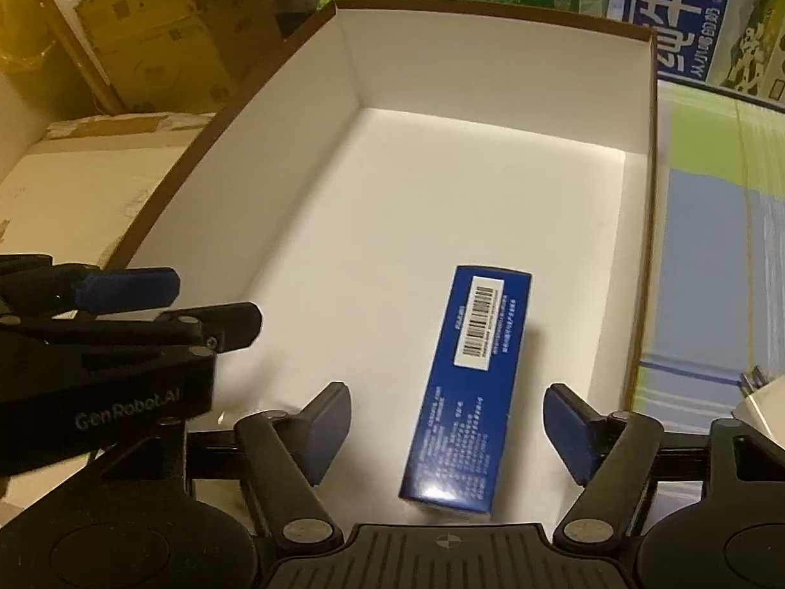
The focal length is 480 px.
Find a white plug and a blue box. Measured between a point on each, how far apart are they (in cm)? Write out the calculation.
White plug: at (782, 406), depth ≈ 21.2 cm
Blue box: at (471, 393), depth ≈ 19.8 cm
Difference across the image ≈ 18.1 cm
Depth difference = 21.2 - 19.8 = 1.4 cm
Straight-line distance = sqrt(difference across the image^2 + depth difference^2) = sqrt(18.1^2 + 1.4^2) = 18.2 cm
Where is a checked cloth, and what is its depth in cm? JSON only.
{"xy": [769, 232], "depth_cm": 29.9}
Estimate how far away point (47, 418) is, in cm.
6.7
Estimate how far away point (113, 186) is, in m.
0.767
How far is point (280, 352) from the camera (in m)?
0.285
